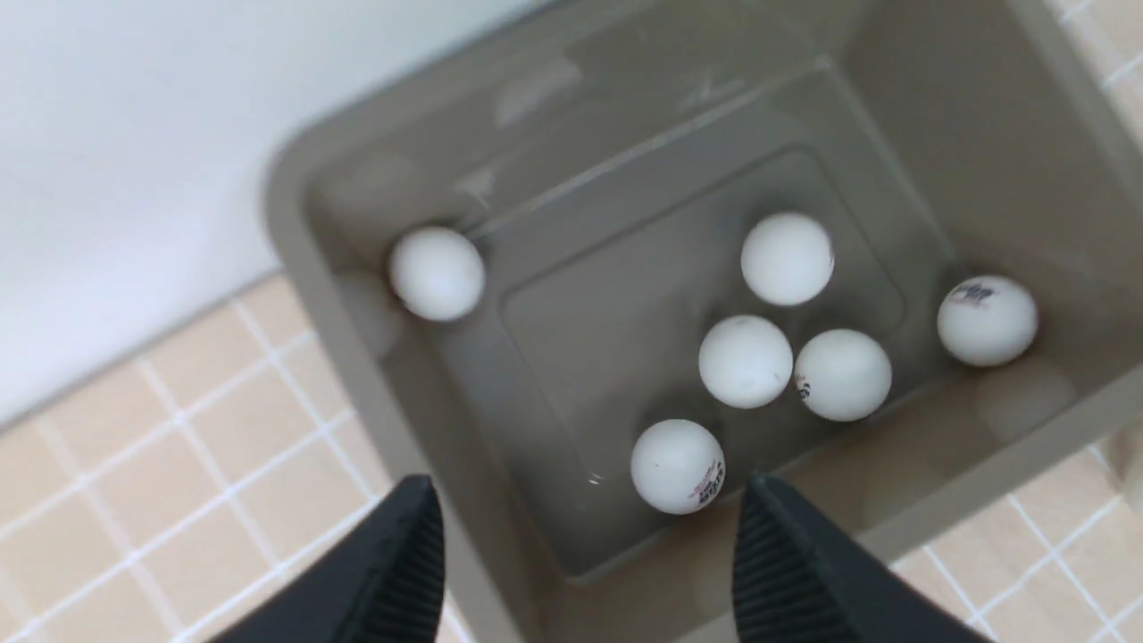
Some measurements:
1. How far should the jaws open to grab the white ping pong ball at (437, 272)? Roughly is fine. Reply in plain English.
0.04 m, roughly.
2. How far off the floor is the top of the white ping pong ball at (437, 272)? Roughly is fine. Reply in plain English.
Its top is 0.04 m up.
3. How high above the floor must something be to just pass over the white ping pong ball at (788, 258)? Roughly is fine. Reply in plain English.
It reaches 0.04 m.
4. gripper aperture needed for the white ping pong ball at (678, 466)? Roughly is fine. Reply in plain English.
That'd be about 0.04 m.
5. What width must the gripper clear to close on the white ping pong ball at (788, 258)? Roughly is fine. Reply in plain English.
Probably around 0.04 m.
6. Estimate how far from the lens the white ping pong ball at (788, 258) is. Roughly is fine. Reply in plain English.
0.35 m or so.
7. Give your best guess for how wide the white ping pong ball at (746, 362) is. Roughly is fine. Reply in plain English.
Something like 0.04 m.
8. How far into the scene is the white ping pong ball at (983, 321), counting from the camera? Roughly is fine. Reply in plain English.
The white ping pong ball at (983, 321) sits about 0.35 m away.
